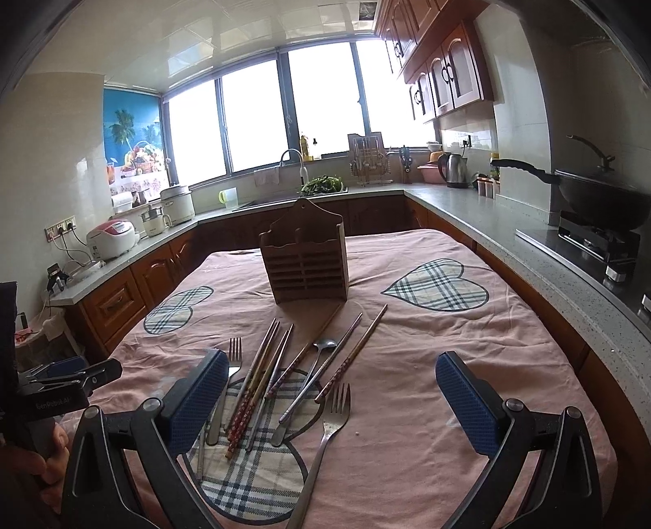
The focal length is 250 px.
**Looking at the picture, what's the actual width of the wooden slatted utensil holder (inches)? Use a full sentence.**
The wooden slatted utensil holder is roughly 6 inches across.

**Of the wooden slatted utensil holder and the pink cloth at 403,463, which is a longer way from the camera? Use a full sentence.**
Of the wooden slatted utensil holder and the pink cloth at 403,463, the one with the larger depth is the wooden slatted utensil holder.

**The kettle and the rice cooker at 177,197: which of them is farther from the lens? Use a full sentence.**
Measured from the camera, the farther of the kettle and the rice cooker at 177,197 is the rice cooker.

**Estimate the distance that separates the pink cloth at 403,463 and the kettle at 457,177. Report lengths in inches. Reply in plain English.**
Straight-line distance, the pink cloth at 403,463 to the kettle at 457,177: 62 inches.

